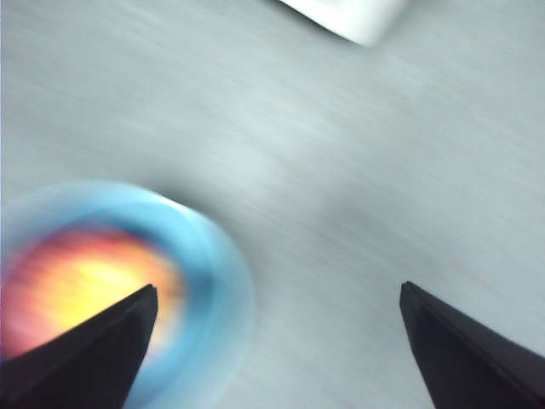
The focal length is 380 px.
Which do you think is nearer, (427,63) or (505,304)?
(505,304)

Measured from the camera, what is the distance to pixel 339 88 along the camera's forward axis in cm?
30.4

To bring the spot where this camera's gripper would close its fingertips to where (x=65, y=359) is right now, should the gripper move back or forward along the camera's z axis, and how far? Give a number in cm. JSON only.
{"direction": "back", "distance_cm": 4.4}

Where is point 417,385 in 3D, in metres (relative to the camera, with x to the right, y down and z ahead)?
(0.095, 0.125, 0.264)

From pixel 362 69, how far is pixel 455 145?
0.322 feet

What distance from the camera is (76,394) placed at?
0.082 m

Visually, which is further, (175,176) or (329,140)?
(329,140)

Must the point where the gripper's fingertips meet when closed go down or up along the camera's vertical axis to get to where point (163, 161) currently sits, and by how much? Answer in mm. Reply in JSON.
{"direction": "up", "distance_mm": 58}

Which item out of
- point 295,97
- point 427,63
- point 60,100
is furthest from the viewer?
point 427,63

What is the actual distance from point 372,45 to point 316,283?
202 mm

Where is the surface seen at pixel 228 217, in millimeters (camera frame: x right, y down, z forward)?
(-34, 10, 260)

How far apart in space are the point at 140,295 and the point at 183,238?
0.107 metres

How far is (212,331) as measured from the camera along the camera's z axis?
8.43 inches

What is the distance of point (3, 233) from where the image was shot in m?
0.227

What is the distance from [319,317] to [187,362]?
9.4cm

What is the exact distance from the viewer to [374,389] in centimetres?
25.7

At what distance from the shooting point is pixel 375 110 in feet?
1.007

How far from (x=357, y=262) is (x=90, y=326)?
8.16 inches

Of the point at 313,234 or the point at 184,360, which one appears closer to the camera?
the point at 184,360

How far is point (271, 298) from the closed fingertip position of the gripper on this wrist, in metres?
0.135

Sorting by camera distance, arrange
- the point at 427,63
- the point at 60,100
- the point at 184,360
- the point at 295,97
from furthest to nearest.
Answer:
the point at 427,63 → the point at 295,97 → the point at 60,100 → the point at 184,360

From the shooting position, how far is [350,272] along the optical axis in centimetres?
27.1

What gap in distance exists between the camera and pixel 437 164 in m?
0.308

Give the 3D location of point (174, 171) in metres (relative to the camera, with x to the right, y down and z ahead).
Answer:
(-0.071, -0.021, 0.259)

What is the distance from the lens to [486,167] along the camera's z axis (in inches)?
12.52

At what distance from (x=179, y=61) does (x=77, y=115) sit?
0.261 ft

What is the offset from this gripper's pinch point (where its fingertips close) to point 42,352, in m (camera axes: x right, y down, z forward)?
(-0.051, 0.002, -0.042)
